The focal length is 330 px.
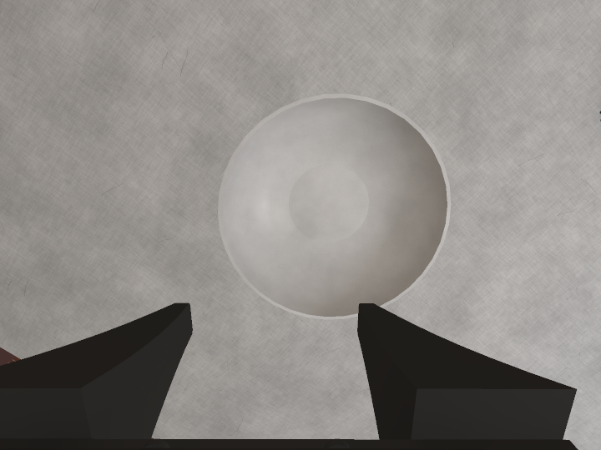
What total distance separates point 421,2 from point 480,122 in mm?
117

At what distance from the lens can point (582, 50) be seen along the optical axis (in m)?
0.288

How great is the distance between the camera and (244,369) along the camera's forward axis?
1.244ft

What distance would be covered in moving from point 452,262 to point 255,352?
0.782 ft

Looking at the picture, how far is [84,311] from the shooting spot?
1.167ft

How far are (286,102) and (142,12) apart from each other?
0.464 ft

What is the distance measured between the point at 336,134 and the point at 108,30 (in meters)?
0.216

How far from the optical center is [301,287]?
0.319m

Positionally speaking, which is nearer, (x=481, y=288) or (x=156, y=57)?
(x=156, y=57)

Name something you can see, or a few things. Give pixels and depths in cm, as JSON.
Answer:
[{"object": "bowl", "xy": [334, 206], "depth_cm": 32.1}]

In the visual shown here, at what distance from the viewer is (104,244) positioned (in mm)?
334

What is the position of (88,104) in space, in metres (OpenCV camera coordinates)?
(-0.193, -0.110, 0.296)

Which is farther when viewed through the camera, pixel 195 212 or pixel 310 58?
pixel 195 212

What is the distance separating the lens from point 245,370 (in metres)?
0.380

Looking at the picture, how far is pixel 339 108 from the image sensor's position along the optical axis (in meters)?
0.265

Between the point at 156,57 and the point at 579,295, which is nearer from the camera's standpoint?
the point at 156,57

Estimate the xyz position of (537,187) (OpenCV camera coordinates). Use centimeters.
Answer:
(23.5, -3.8, 32.2)

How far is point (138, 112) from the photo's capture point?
0.299 m
